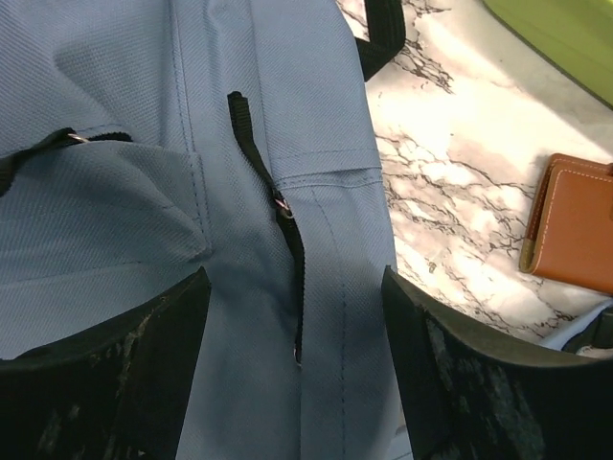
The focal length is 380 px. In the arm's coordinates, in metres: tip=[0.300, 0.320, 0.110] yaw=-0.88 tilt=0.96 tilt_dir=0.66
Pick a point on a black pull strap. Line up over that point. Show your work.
Black pull strap: pixel (250, 144)
Going straight down, the gripper lands at: (293, 280)
Offset right in the image ≈ -0.018 m
Offset up in the image ≈ 0.057 m
Image right, in the arm's axes = (cos(yaw), sin(yaw)) = (cos(-0.88), sin(-0.88)) = (0.637, -0.771)
Image up, in the arm's axes = (-sin(yaw), cos(yaw)) = (0.771, 0.637)
Move = offset right × image right + offset up × image up = -0.018 × (0.637, -0.771) + 0.057 × (0.771, 0.637) = (0.032, 0.050) m
Goal = tip + move = (0.300, 0.320) + (0.032, 0.050) = (0.332, 0.370) m
Length of the move = √(0.032² + 0.050²) = 0.059 m
Lined up before the move (within 0.02 m)? 0.059 ≥ 0.02, so no
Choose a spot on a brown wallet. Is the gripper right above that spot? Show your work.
Brown wallet: pixel (575, 225)
Going straight down, the gripper lands at: (293, 280)
Offset right in the image ≈ 0.175 m
Offset up in the image ≈ 0.028 m
Image right, in the arm's axes = (cos(yaw), sin(yaw)) = (cos(-0.88), sin(-0.88)) = (0.637, -0.771)
Image up, in the arm's axes = (-sin(yaw), cos(yaw)) = (0.771, 0.637)
Move = offset right × image right + offset up × image up = 0.175 × (0.637, -0.771) + 0.028 × (0.771, 0.637) = (0.133, -0.117) m
Goal = tip + move = (0.300, 0.320) + (0.133, -0.117) = (0.433, 0.203) m
Length of the move = √(0.133² + (-0.117)²) = 0.177 m
Lined up (within 0.02 m)? 0.177 ≥ 0.02, so no
